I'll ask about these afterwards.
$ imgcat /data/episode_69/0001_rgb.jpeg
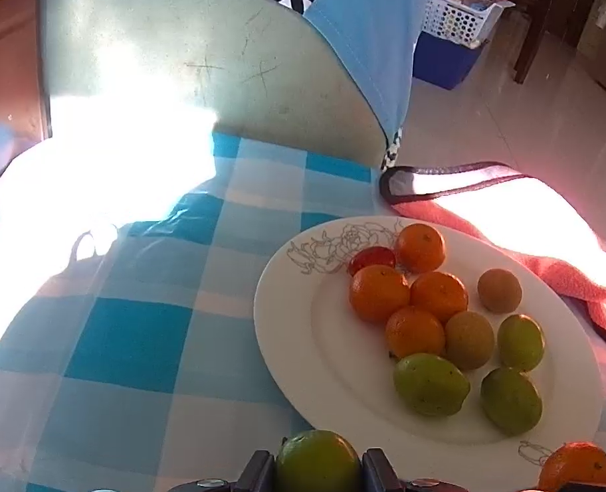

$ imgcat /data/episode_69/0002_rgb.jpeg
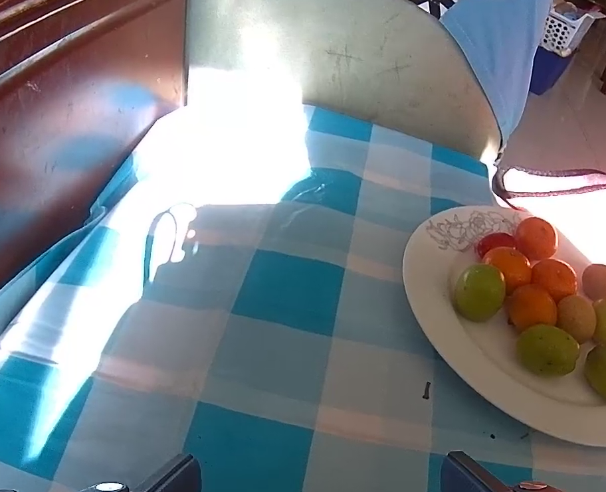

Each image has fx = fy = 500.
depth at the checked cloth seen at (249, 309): 268 mm
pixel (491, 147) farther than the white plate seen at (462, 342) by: 196 mm
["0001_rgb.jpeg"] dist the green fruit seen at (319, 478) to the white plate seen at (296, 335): 123 mm
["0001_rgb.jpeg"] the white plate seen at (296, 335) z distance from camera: 244 mm
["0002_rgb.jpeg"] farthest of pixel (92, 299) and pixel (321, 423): pixel (92, 299)
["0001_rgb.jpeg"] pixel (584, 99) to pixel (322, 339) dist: 2681 mm
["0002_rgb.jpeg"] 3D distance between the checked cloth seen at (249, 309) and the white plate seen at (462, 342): 117 mm
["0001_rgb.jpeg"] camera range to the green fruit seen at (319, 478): 122 mm
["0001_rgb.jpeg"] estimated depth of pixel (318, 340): 249 mm
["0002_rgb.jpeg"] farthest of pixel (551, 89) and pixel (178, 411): pixel (551, 89)
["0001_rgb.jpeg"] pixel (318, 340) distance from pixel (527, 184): 244 mm
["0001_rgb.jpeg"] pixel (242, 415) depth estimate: 214 mm
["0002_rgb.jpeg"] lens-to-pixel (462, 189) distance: 407 mm
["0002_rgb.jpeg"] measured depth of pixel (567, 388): 242 mm
